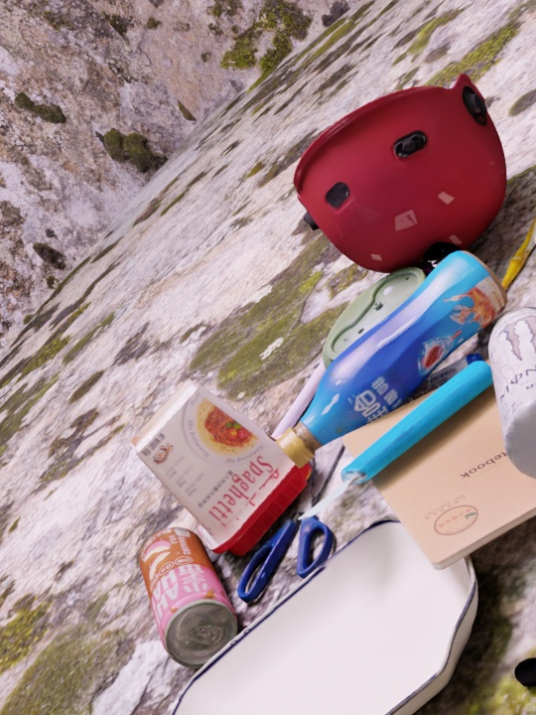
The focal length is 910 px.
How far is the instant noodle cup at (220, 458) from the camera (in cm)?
78.5
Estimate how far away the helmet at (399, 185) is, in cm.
87.8
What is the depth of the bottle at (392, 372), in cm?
73.8
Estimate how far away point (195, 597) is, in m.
0.71
